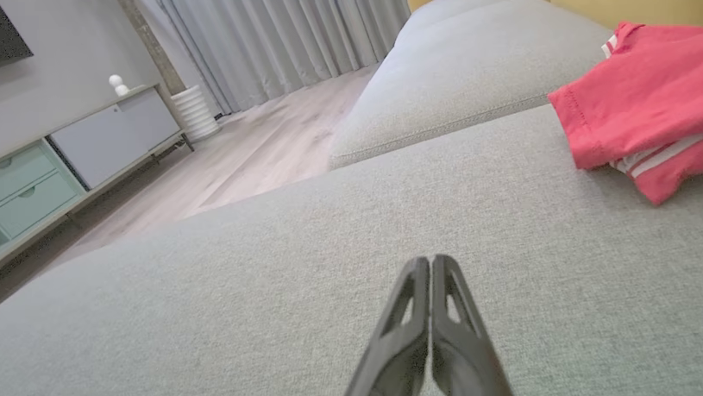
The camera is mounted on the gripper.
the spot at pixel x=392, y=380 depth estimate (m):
0.067
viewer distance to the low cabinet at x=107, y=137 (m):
2.606
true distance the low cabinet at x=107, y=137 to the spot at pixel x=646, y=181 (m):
2.833
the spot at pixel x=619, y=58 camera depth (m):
0.285
